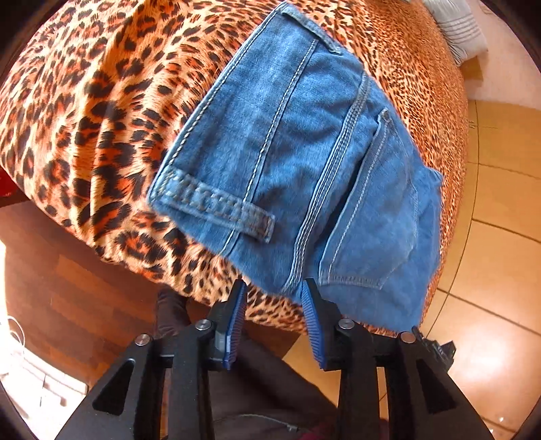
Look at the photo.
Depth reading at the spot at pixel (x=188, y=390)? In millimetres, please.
42

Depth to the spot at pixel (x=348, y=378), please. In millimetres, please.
47

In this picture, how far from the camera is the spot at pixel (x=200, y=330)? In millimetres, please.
70

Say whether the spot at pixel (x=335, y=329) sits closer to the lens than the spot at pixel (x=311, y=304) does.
yes

